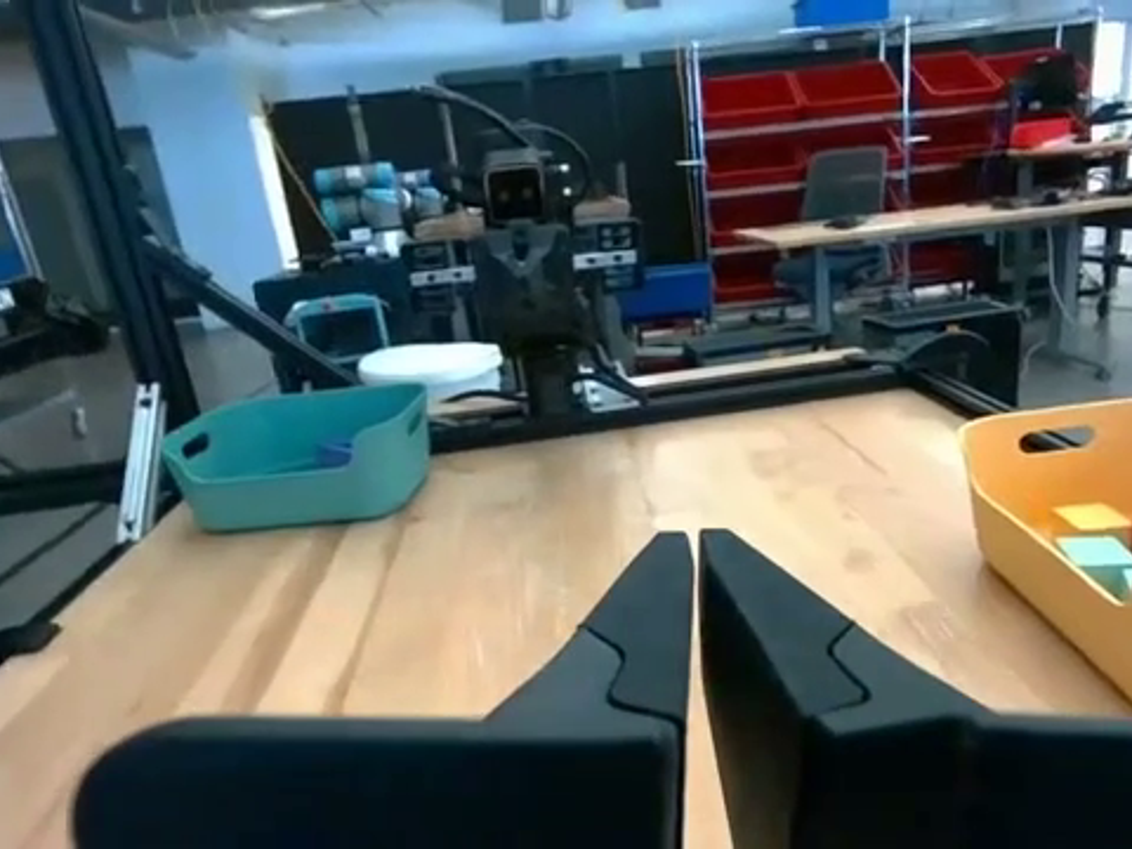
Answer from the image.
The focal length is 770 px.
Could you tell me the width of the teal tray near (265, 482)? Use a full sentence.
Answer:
To fit around the teal tray near (265, 482), the fingers should spread 19.8 cm.
